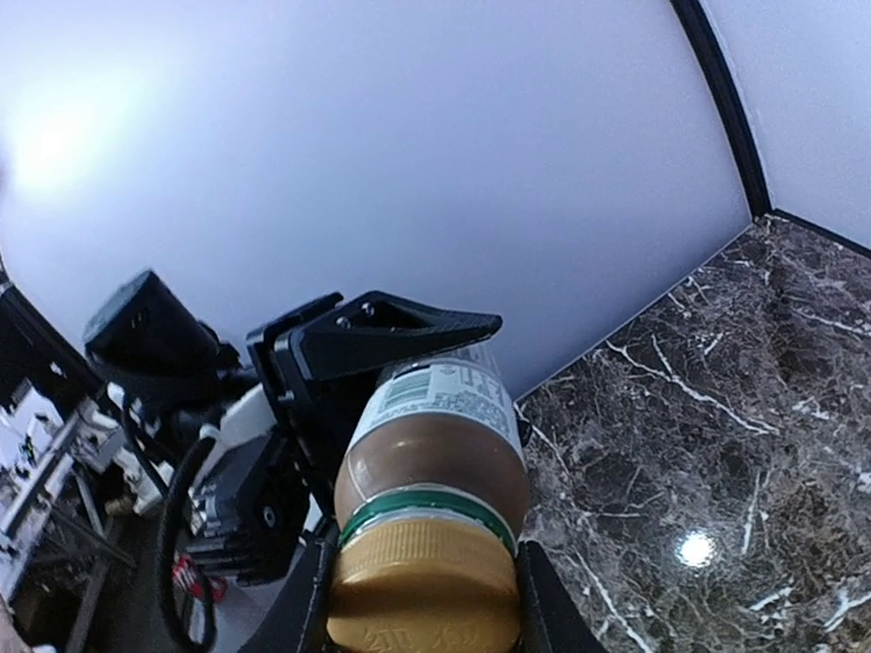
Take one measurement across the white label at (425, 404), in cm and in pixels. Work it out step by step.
Real span ≈ 4.5 cm
Edge pixels: (370, 400), (512, 411)
Span in pixels = √((512 − 370)² + (411 − 400)²) = 142 px
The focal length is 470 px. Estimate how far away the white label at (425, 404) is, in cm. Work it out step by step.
Distance = focal length × real span ÷ span in pixels = 470 × 4.5 ÷ 142 = 14.9 cm
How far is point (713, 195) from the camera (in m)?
0.614
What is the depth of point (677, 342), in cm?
54.7
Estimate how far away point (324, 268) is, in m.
0.578
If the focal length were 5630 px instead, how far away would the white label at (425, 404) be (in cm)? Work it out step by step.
Distance = focal length × real span ÷ span in pixels = 5630 × 4.5 ÷ 142 = 178.4 cm
